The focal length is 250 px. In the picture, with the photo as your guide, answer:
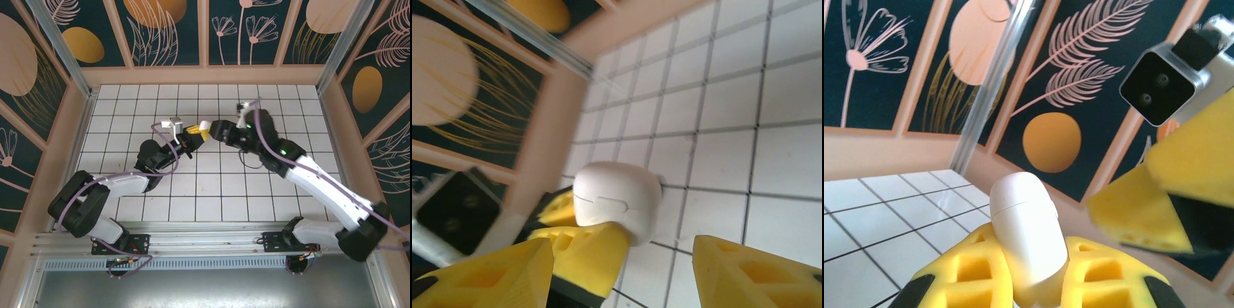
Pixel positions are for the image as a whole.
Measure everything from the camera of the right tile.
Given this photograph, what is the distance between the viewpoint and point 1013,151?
79.4cm

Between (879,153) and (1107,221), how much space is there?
1.983 ft

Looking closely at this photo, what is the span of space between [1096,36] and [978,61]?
33.3 centimetres

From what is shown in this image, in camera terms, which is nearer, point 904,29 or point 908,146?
point 904,29

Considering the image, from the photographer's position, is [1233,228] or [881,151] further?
[881,151]

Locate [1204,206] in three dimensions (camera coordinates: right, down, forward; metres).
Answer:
(0.104, 0.030, 0.147)

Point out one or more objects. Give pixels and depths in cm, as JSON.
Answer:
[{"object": "white charging case", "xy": [1028, 240], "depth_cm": 6.9}]

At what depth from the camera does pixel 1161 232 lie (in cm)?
13.9

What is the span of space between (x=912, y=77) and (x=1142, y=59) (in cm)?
54.1

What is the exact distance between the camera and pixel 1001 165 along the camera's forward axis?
2.660ft

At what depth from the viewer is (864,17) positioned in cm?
43.8

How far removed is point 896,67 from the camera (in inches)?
20.92

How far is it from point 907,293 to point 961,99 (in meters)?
0.734

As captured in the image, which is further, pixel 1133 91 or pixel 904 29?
pixel 904 29

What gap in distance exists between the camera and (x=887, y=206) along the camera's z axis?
1.679 feet

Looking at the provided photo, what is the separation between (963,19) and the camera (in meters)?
0.615

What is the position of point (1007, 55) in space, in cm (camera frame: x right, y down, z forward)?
(-6.2, -30.7, 77.7)

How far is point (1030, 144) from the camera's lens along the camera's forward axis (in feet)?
2.528
